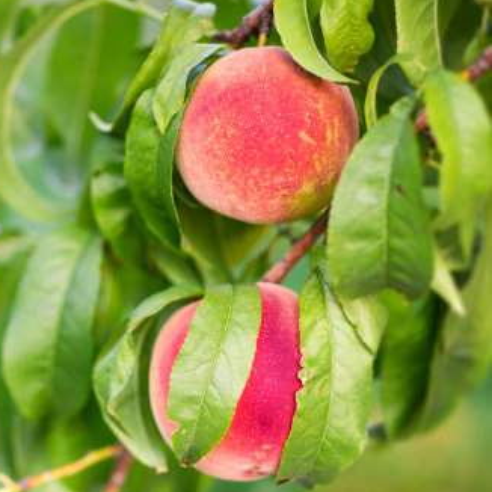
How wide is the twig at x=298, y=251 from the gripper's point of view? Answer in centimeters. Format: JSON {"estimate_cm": 0.6}
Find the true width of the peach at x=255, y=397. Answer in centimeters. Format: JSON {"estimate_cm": 7.2}
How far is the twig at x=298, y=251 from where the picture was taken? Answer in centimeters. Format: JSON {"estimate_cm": 48.6}
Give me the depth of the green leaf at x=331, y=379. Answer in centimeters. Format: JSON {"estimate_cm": 44.3}
